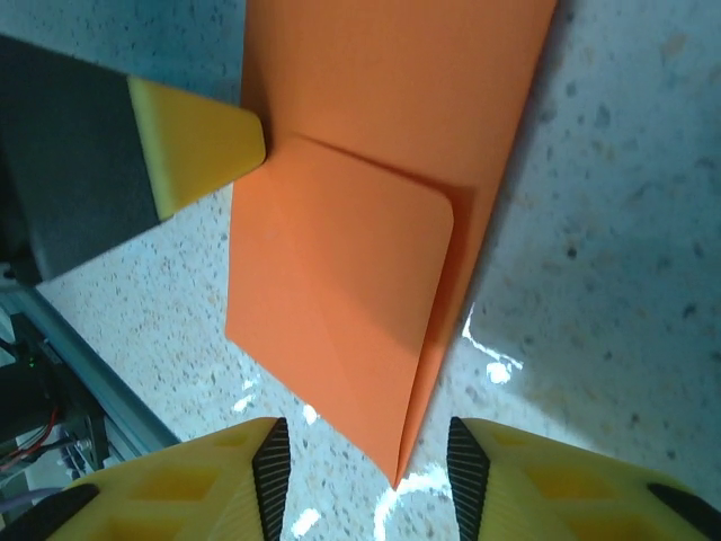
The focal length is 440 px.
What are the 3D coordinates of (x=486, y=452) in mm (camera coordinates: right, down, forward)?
(20, 29, 71)

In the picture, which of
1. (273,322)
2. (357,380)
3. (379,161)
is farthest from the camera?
(273,322)

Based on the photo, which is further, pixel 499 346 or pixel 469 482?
pixel 499 346

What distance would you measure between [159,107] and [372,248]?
0.064 m

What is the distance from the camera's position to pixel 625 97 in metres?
0.076

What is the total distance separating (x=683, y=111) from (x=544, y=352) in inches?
2.06

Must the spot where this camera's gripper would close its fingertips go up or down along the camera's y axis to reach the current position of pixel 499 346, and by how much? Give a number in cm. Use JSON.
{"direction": "up", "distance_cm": 1.8}

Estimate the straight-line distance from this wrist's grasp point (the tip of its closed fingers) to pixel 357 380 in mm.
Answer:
45

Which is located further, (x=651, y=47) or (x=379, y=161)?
(x=379, y=161)

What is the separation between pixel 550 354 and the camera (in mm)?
96

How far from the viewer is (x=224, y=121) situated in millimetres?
122

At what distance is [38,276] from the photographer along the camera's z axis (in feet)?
0.375

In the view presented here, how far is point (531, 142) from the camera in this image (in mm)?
88

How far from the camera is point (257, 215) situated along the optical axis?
152mm

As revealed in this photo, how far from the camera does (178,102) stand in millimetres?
111

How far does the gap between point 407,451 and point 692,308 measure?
85 mm

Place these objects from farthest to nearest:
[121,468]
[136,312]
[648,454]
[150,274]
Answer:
[136,312], [150,274], [648,454], [121,468]

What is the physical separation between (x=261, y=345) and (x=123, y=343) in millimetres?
153

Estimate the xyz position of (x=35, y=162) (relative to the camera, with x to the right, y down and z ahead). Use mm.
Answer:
(-77, -26, 102)

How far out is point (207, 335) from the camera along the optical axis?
19.8cm

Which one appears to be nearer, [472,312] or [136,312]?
[472,312]

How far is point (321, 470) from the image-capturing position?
0.164m

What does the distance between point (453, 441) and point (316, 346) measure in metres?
0.070

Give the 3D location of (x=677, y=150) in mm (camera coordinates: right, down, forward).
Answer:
(53, -21, 73)

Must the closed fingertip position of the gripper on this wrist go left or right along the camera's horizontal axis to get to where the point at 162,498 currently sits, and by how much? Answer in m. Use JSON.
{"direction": "left", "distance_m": 0.032}

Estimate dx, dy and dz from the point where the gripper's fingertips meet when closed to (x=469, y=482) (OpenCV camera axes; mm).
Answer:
(17, 2, -16)
